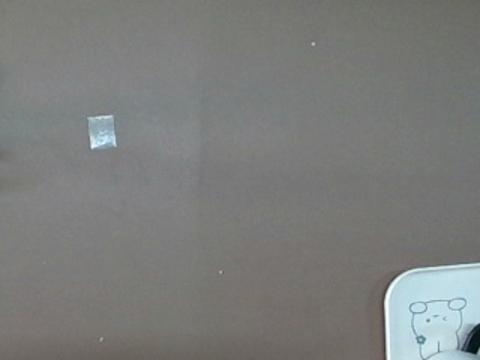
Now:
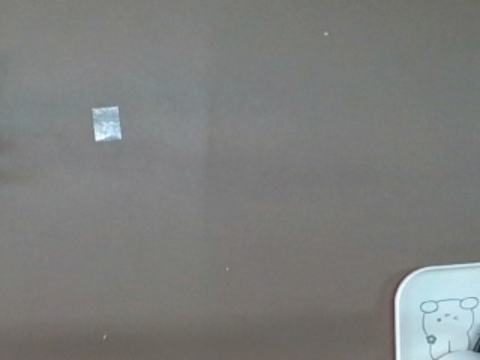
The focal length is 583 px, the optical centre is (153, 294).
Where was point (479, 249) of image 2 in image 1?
[466, 251]
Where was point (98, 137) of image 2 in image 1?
[93, 145]
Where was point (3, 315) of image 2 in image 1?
[2, 319]
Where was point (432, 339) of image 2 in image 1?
[422, 340]
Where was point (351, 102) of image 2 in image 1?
[339, 110]
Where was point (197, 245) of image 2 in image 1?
[190, 249]
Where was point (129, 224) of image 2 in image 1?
[125, 229]
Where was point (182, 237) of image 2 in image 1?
[176, 241]
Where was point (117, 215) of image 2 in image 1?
[113, 220]
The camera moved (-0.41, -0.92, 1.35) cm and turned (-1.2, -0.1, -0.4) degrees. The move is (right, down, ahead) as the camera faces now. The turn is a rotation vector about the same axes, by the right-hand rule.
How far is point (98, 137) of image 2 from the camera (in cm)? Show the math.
Same point in image 1: (93, 145)
Lens distortion: small
With the camera's turn undone = (93, 145) rotated by (1.2, 0.1, 0.4) degrees = (95, 132)
Disparity in y = 132 - 137 = -5 px, too small to triangulate
Depth by eye ≈ 52.2 cm
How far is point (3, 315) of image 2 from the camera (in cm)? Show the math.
Same point in image 1: (2, 319)
Lens distortion: small
With the camera's turn undone = (2, 319) rotated by (1.2, 0.1, 0.4) degrees = (3, 306)
Disparity in y = 306 - 315 = -9 px, too small to triangulate
Depth by eye ≈ 53.9 cm
